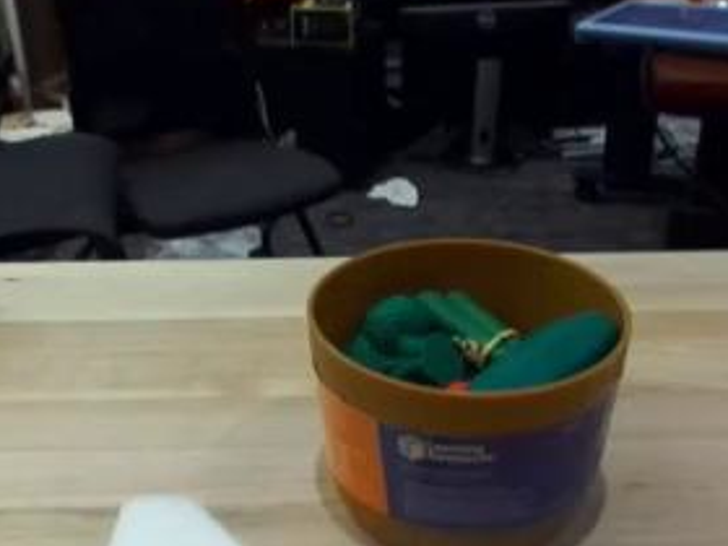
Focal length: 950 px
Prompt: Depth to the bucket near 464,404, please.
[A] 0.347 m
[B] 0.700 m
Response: [A] 0.347 m

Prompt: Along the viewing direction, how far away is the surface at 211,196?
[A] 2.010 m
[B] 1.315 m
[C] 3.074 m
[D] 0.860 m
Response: [A] 2.010 m

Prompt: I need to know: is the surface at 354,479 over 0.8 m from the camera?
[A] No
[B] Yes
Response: [A] No

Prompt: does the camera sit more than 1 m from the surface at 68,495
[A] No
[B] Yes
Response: [A] No

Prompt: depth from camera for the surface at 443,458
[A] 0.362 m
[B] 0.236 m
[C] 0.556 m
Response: [A] 0.362 m

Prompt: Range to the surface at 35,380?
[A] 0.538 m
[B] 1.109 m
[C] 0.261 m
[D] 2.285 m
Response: [A] 0.538 m

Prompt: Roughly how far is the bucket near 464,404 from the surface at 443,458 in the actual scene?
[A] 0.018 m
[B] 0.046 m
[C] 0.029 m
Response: [C] 0.029 m

